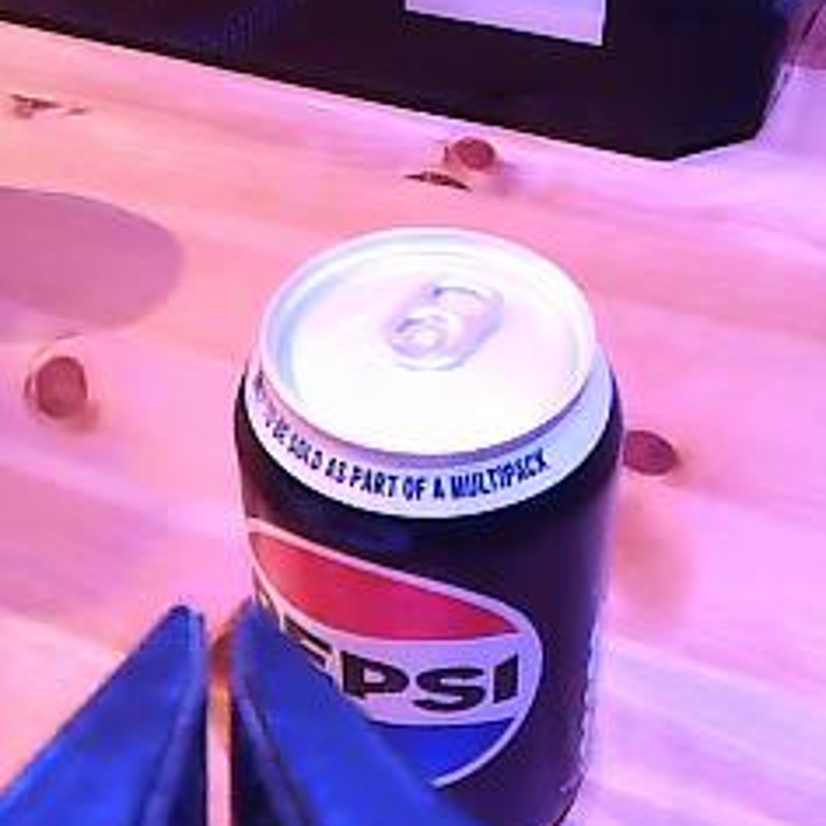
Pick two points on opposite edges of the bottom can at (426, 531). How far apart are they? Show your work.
Real size ~ 6.0 cm
Edges: (246, 512), (608, 551)
Apparent size = sqrt((608 - 246)**2 + (551 - 512)**2) = 364 px
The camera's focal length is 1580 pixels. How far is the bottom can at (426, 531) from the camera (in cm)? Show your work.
Depth = focal length * real size / apparent size = 1580 * 6.0 / 364 = 26.0 cm
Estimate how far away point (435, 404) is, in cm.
24.6
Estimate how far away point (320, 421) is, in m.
0.246
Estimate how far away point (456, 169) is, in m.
0.476
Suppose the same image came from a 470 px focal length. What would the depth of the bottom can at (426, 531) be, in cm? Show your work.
Depth = focal length * real size / apparent size = 470 * 6.0 / 364 = 7.7 cm
